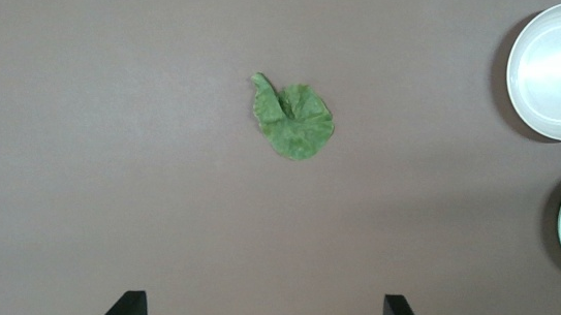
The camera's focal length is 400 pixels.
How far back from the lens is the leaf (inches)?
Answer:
24.0
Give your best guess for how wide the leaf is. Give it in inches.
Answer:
3.9
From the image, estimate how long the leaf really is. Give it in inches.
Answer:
5.6
